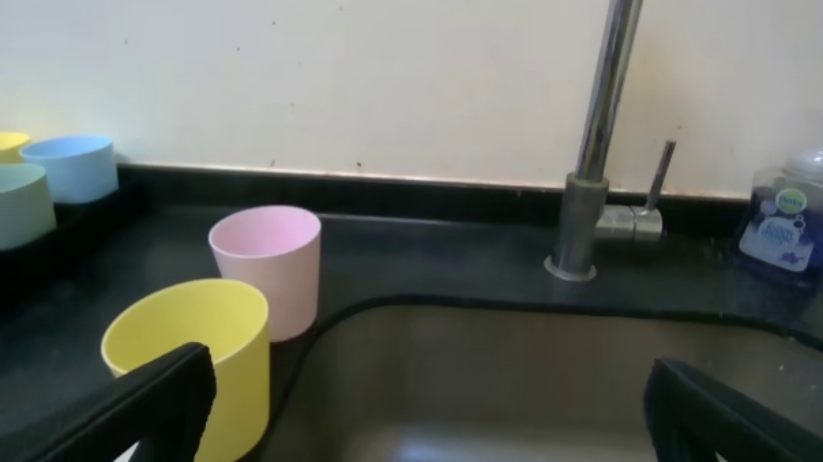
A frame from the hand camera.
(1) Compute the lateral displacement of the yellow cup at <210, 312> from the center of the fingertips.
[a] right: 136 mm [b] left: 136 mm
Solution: [b]
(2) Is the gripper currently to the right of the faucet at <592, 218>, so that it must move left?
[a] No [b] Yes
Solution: [a]
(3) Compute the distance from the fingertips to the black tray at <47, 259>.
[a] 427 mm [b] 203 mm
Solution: [a]
